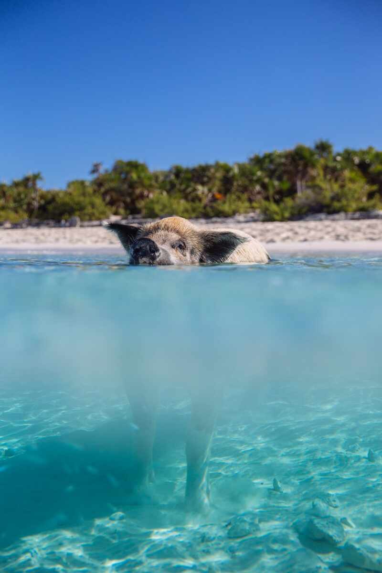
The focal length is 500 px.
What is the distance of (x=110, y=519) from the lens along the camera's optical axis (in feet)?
12.7

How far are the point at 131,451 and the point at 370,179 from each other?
45054mm

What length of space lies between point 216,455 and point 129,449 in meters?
0.97

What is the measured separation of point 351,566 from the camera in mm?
3139

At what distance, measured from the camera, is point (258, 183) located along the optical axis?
158ft

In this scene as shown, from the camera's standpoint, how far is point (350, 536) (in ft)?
11.6

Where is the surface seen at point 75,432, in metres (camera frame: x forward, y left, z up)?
(6.25, 1.45, -1.82)

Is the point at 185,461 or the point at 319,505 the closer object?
the point at 319,505

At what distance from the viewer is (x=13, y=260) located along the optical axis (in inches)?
342

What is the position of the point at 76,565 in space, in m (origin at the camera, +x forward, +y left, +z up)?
(3.25, 0.74, -1.81)

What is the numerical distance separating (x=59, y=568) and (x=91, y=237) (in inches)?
546

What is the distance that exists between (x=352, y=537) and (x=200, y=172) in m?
48.3

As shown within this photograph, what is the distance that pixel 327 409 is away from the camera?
7422mm

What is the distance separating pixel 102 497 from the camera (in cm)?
429

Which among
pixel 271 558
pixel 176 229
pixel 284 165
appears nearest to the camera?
pixel 271 558

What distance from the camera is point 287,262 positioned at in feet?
25.7

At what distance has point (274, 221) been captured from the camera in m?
23.2

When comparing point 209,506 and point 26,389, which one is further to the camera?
point 26,389

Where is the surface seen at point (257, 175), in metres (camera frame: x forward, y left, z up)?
(48.19, -6.41, 10.68)

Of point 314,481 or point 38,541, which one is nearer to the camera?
point 38,541

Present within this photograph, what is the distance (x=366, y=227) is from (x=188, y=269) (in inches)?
452

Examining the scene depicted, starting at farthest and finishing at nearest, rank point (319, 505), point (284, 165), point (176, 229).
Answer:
point (284, 165) → point (176, 229) → point (319, 505)

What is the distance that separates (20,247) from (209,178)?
3815 cm
